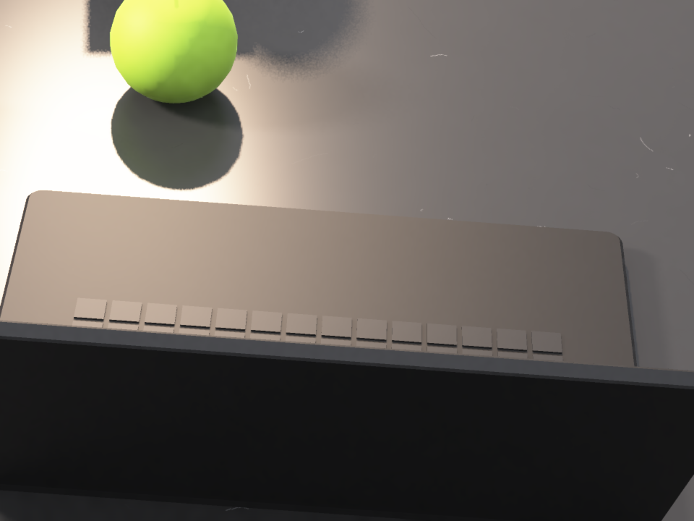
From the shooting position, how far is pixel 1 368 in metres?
0.883

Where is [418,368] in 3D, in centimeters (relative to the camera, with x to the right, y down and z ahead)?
(2.9, 4.3, 85.3)

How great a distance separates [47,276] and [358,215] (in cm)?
18.5

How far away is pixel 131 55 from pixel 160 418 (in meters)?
0.400

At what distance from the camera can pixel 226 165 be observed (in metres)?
1.273

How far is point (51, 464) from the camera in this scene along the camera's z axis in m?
1.007

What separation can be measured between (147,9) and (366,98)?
0.506 feet

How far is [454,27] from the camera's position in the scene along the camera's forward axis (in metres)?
1.410

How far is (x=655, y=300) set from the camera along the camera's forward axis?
1.202 m

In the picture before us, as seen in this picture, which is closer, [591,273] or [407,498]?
[407,498]

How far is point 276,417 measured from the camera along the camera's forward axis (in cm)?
92.1

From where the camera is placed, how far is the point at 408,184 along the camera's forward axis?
1.272 metres

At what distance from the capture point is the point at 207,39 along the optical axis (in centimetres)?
127.7

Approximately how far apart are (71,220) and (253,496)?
0.792 feet

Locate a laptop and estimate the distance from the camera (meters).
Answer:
[327, 395], 0.890 meters

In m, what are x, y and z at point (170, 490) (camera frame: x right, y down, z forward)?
(-0.086, 0.113, 1.038)

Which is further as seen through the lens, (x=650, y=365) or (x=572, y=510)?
(x=650, y=365)

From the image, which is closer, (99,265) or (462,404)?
(462,404)
